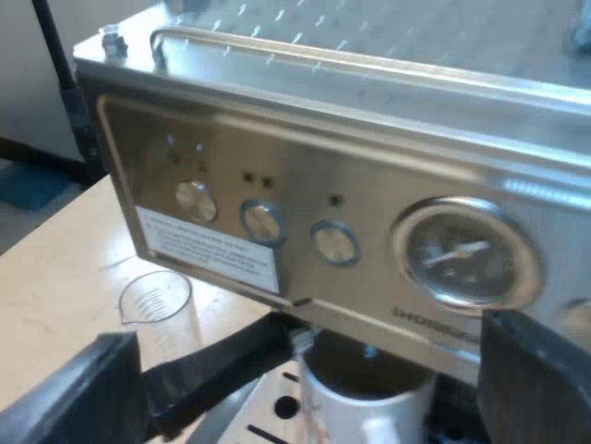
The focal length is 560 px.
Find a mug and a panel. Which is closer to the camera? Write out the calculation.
Mug: at (365, 413), depth ≈ 29.3 cm
Panel: at (322, 214), depth ≈ 19.4 cm
Comparison: 19.4 < 29.3
Answer: panel
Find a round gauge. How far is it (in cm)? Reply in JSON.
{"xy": [462, 254], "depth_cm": 18.0}
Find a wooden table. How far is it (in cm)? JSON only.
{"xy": [55, 296], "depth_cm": 56.8}
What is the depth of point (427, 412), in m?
0.323
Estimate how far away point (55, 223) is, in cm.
65.8
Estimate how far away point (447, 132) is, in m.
0.158
